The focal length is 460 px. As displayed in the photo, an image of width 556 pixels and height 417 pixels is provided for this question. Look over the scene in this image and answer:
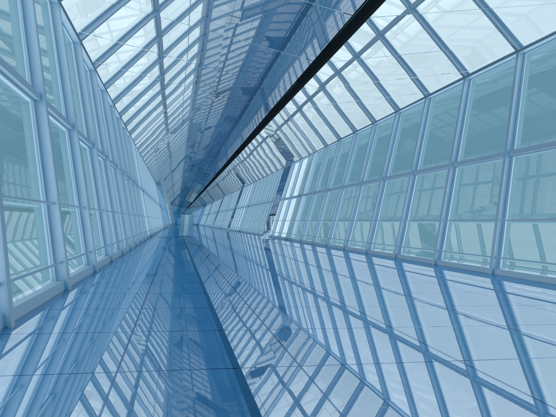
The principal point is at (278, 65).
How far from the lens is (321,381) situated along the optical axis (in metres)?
2.39

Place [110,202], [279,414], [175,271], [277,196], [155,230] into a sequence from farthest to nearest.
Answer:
[277,196] > [155,230] > [110,202] > [175,271] > [279,414]

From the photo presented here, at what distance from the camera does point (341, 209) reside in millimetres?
33960

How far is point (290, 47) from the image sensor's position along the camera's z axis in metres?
7.94

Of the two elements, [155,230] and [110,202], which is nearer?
[110,202]

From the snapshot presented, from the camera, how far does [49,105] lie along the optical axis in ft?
20.4

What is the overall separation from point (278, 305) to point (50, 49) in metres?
26.8

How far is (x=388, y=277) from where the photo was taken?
24.1 feet

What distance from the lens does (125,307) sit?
14.1ft

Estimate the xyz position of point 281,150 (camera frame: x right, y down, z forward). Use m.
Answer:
(0.16, 3.95, 21.28)

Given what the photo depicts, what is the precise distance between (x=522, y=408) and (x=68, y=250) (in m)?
16.7

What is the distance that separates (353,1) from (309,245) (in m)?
14.5

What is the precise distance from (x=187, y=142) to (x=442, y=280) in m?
14.1

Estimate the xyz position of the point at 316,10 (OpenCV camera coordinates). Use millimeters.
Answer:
(550, -782, 6516)

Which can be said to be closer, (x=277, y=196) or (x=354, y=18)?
(x=354, y=18)

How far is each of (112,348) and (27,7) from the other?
187 inches

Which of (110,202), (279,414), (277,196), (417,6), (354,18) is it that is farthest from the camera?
(277,196)

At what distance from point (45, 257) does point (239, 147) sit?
814 cm

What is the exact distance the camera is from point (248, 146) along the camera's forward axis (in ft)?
59.1

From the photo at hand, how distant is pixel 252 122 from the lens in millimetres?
13679

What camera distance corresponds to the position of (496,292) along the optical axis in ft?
19.4

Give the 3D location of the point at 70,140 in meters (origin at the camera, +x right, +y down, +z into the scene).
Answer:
(-3.43, 1.25, 7.61)

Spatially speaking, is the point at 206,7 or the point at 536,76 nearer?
the point at 206,7
